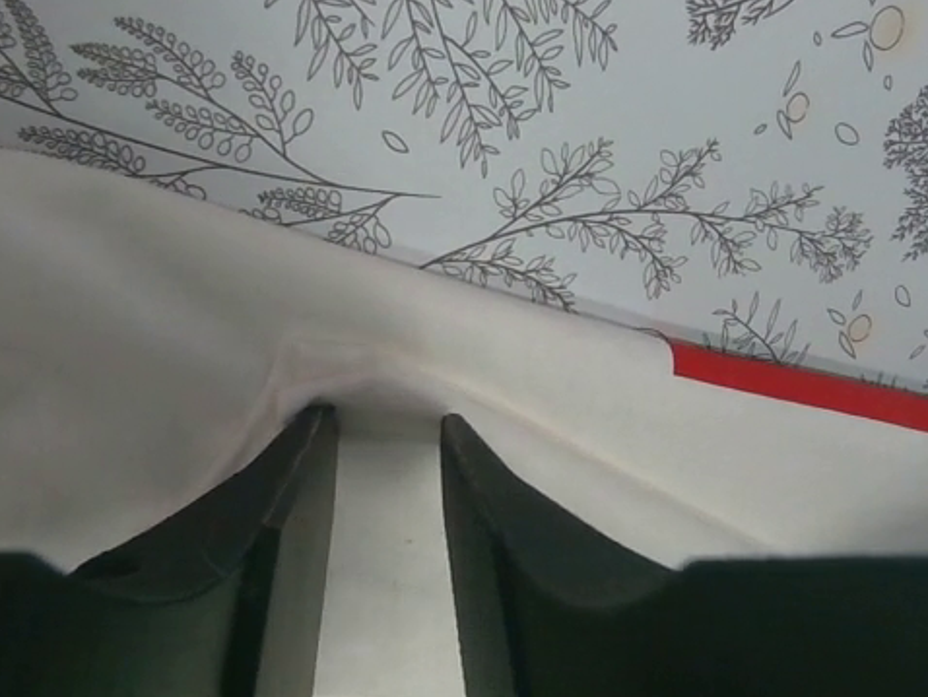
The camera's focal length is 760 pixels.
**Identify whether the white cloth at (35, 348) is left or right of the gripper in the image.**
left

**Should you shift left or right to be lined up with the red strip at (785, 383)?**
right

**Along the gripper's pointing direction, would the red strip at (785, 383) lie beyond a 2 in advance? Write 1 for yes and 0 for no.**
0

